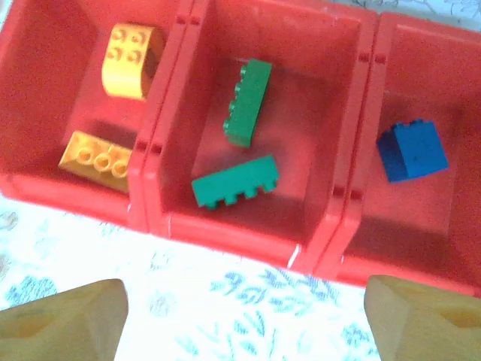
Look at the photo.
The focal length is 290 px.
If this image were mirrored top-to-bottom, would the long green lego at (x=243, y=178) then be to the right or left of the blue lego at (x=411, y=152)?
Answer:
left
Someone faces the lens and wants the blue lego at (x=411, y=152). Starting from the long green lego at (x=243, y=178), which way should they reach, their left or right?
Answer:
left
